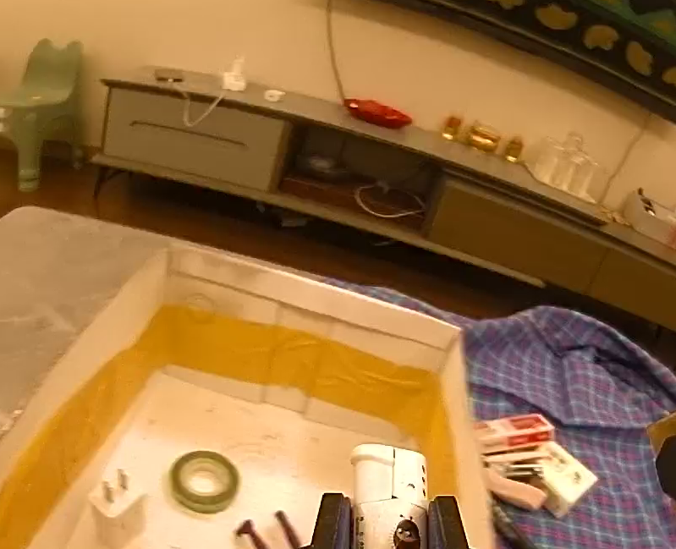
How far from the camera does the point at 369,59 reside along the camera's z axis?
1.699m

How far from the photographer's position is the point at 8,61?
5.750 ft

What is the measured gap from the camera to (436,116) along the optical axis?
1.759m

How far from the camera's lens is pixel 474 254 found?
1.580 meters

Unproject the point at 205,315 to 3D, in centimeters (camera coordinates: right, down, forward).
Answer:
(-9.8, 2.8, 37.8)

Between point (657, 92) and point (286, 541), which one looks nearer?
point (286, 541)

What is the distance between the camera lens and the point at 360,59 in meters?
1.703

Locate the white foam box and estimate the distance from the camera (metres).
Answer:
(307,310), 0.369 metres

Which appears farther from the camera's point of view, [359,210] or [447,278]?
[447,278]

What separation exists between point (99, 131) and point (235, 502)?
1932 mm

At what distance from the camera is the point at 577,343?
1.948 ft

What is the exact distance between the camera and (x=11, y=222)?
582 mm

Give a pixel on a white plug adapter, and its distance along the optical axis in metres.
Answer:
[114,508], 0.252 metres

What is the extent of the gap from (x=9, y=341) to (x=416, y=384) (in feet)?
1.179

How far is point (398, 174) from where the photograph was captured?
6.020 ft

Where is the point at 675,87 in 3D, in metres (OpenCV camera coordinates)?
(1.129, -0.715, 1.464)

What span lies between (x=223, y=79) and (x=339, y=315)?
147.9 centimetres

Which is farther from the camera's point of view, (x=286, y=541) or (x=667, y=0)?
(x=667, y=0)

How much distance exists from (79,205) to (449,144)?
1.263 metres
